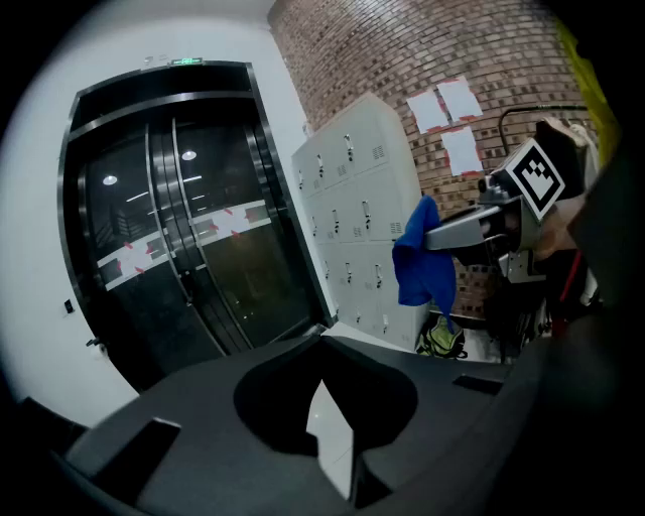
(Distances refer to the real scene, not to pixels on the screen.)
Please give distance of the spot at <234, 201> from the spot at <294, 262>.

Approximately 83 centimetres.

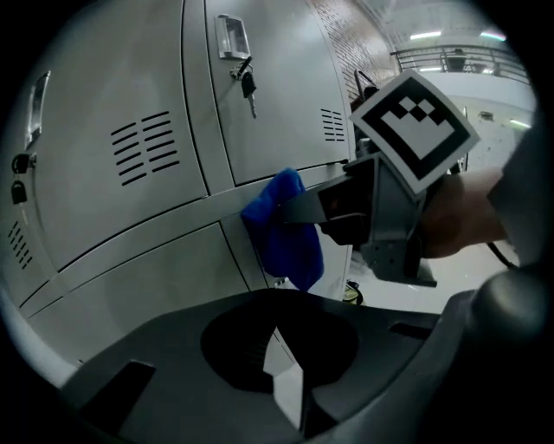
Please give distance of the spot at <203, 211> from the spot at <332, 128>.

Approximately 26 centimetres.

